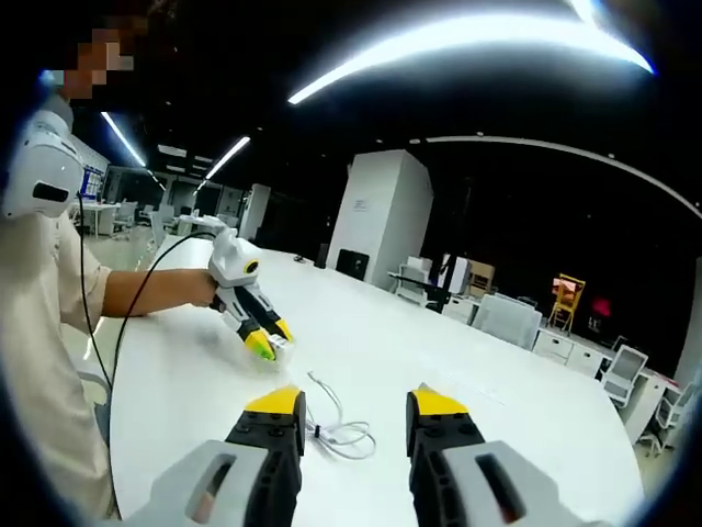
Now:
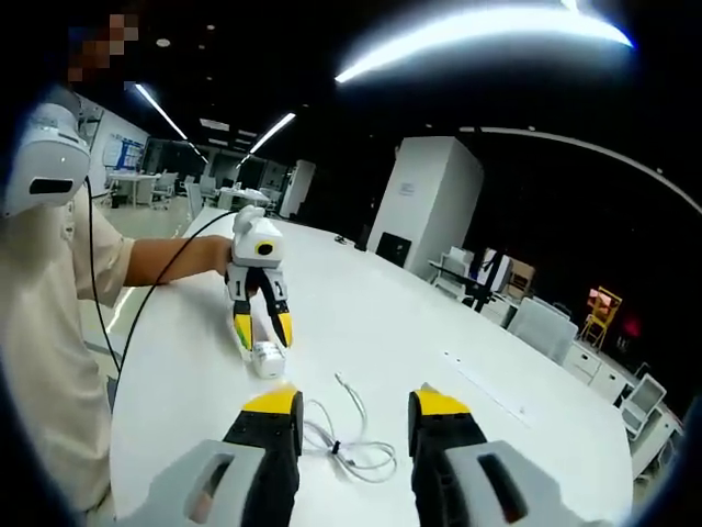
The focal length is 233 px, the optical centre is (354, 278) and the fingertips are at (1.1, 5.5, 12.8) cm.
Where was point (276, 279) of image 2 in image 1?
[258, 293]
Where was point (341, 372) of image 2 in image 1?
[313, 371]
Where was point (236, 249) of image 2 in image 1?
[223, 273]
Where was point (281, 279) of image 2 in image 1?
[261, 292]
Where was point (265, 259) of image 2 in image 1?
[249, 276]
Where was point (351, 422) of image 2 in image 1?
[329, 412]
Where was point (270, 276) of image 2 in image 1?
[252, 291]
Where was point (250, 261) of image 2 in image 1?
[235, 282]
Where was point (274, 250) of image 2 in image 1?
[258, 267]
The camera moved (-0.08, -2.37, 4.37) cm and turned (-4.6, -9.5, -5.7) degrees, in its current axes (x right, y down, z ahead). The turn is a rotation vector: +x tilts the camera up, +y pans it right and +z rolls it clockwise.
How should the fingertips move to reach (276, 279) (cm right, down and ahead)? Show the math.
In image 1: (258, 293)
Lens distortion: too large to triangulate
Depth by eye ≈ 34.8 cm
Right of the camera ≈ -12.0 cm
Down from the camera ≈ 0.2 cm
From the fingertips = (right, down, depth) − fingertips = (-12.0, 0.2, 34.8) − (1.1, 5.5, 12.8) = (-13.1, -5.3, 22.0) cm
Between the fingers? no
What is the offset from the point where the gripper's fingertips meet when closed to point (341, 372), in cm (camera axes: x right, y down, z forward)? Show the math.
In image 1: (313, 371)
Lens distortion: small
Without the rotation = (313, 371) rotated by (4.6, 9.5, 5.7) degrees = (345, 346)
Shift in y = 346 − 372 = -26 px
Pixels from centre = 346 − 278 = 68 px
Depth = (focal length × move down − pixels from centre × move ahead) / shift = (233 × (-2.37) − 68 × 4.37) / (-26) = (-552.21 − 297.16) / (-26) = -849.37 / (-26) = 32.7 cm
Right of the camera ≈ -1.9 cm
Down from the camera ≈ 14.1 cm
From the fingertips = (right, down, depth) − fingertips = (-1.9, 14.1, 32.7) − (1.1, 5.5, 12.8) = (-3.0, 8.6, 19.9) cm
Between the fingers? no
